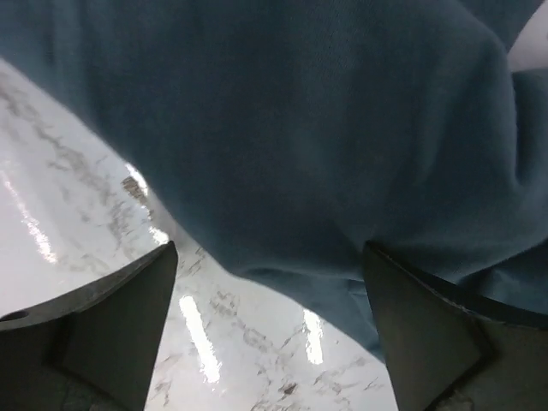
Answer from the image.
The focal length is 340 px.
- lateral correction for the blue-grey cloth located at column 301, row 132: right
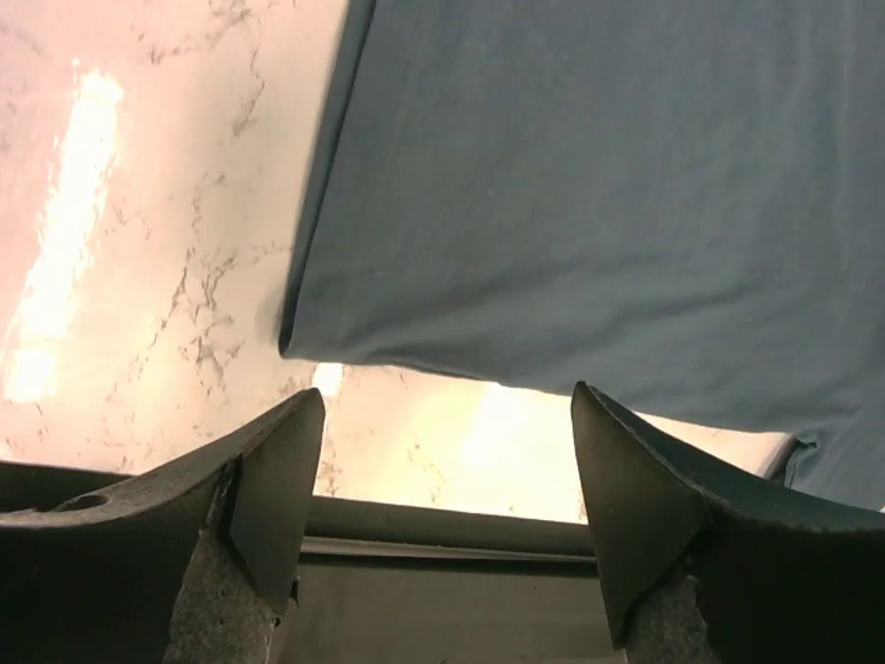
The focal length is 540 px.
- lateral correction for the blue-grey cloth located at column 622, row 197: right
